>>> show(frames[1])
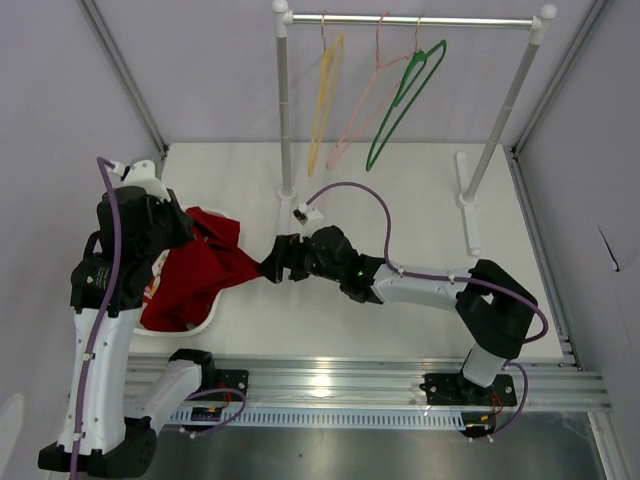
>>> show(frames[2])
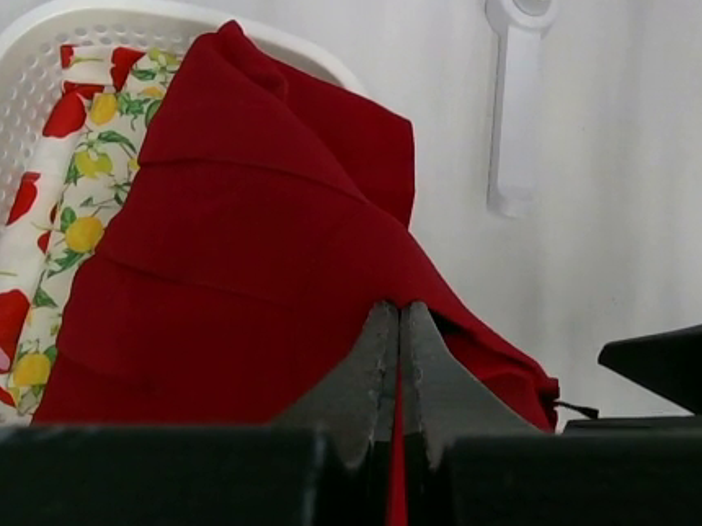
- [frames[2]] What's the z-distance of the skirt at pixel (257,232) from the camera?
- 29.3 cm
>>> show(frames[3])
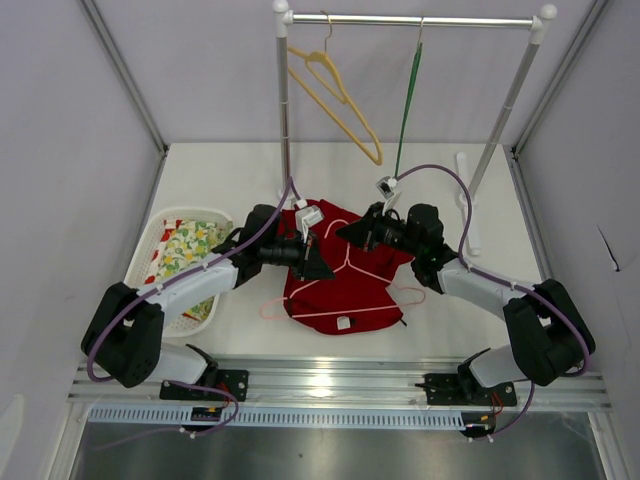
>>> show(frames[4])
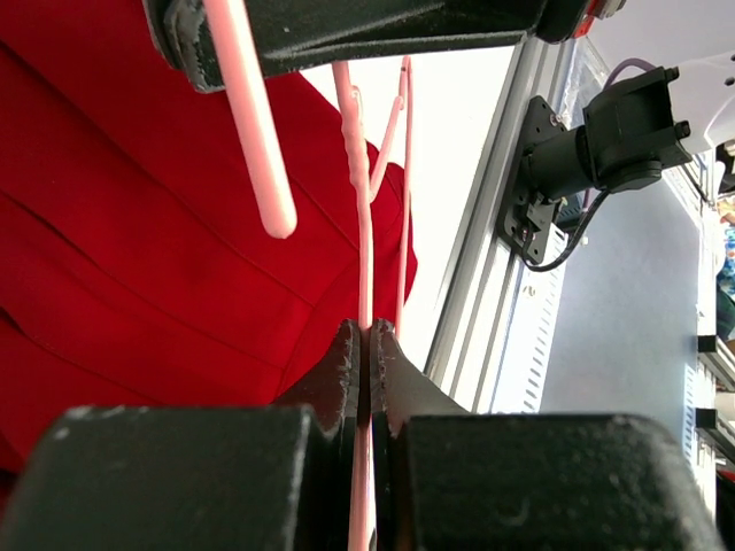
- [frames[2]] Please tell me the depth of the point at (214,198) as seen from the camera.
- 31.1 cm
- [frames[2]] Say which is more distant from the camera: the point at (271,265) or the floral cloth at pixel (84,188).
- The floral cloth at pixel (84,188)
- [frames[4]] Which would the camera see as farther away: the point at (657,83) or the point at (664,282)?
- The point at (664,282)
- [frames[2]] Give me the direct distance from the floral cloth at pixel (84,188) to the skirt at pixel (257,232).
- 19.4 cm
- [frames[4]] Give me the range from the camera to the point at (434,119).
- 39.7 cm
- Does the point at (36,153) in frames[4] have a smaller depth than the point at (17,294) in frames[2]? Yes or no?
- Yes
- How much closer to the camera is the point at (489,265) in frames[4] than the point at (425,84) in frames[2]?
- 10.6 cm
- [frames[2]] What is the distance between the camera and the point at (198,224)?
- 31.5 cm
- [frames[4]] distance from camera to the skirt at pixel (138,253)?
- 22.4 cm
